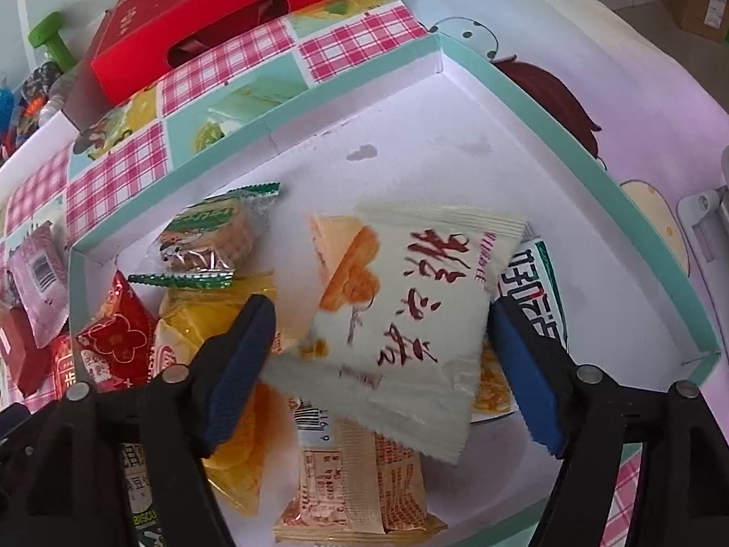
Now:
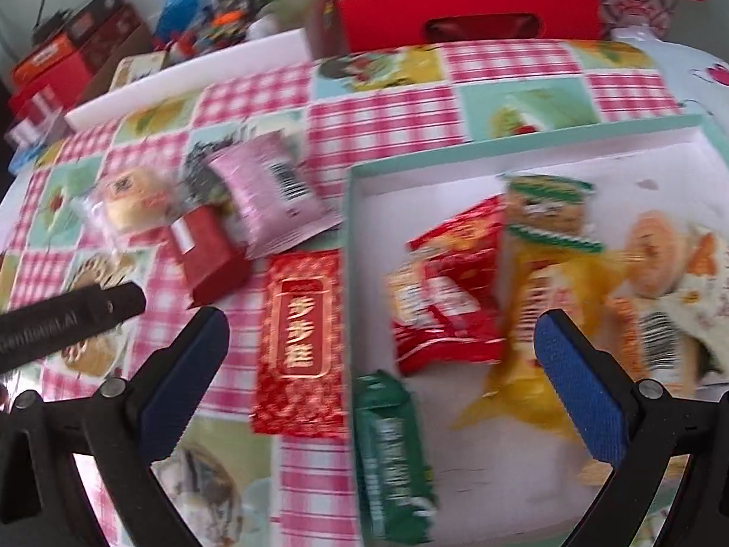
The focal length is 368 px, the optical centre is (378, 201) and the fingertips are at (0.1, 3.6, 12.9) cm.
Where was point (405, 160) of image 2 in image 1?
[110, 221]
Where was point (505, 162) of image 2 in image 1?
[195, 190]
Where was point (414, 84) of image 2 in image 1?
[133, 133]
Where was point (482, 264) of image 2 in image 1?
[121, 328]
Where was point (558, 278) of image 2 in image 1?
[162, 334]
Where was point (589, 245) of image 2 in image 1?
[222, 277]
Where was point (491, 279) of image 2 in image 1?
[140, 341]
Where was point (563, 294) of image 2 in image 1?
[167, 352]
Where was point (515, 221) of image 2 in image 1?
[155, 271]
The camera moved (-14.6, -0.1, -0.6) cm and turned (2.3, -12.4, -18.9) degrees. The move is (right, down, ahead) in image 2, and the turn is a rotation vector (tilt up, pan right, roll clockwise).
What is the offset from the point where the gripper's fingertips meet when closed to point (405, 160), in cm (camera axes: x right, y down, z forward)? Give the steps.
In image 1: (110, 221)
Lens distortion: too large to triangulate
Depth ≈ 23.0 cm
Right of the camera = (x − centre x) × depth / focal length = (405 − 378) × 23.0 / 368 = 1.7 cm
Down from the camera = (y − centre y) × depth / focal length = (160 − 201) × 23.0 / 368 = -2.6 cm
From the fingertips = (right, down, depth) − fingertips = (1.7, -2.6, 23.0) − (0.1, 3.6, 12.9) = (1.6, -6.2, 10.1) cm
Between the fingers? no
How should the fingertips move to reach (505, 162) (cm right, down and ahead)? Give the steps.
In image 1: (195, 190)
Lens distortion: too large to triangulate
Depth ≈ 23.3 cm
Right of the camera ≈ 8.4 cm
Down from the camera ≈ -2.6 cm
From the fingertips = (right, down, depth) − fingertips = (8.4, -2.6, 23.3) − (0.1, 3.6, 12.9) = (8.3, -6.2, 10.4) cm
Between the fingers? no
